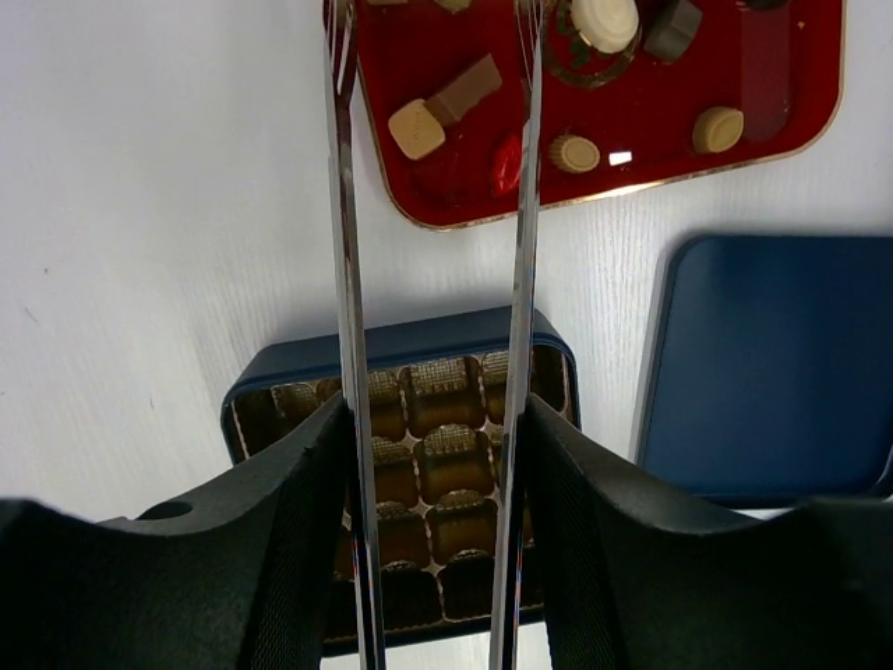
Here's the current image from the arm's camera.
1. how far forward must the claw go to be level with the red tray seen at column 768, row 63
0.214 m.
